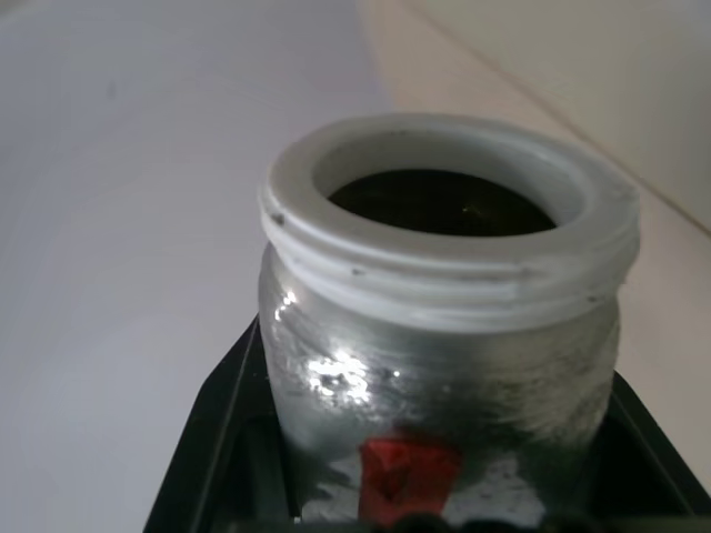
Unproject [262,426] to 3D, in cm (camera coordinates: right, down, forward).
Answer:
(-1.3, 2.2, 6.0)

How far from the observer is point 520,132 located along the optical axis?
6.4 cm

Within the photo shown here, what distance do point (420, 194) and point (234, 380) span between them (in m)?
0.040

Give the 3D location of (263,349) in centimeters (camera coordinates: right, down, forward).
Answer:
(-1.5, 1.3, 6.9)

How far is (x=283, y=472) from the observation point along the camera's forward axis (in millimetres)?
62

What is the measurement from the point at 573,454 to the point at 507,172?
42 mm

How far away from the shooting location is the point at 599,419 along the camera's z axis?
6.3 centimetres

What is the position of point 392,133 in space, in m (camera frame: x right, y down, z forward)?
(0.005, -0.019, 0.064)

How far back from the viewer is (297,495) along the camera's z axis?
0.211 ft

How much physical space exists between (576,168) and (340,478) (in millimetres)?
52

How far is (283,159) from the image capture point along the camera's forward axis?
0.197 feet

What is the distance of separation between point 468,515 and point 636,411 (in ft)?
0.097

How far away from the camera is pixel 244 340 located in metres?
0.071

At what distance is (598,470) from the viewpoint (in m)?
0.066

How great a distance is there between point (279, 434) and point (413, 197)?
0.134 ft

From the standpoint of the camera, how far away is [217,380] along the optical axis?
6.4 cm

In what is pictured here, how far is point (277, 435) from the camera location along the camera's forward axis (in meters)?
0.061
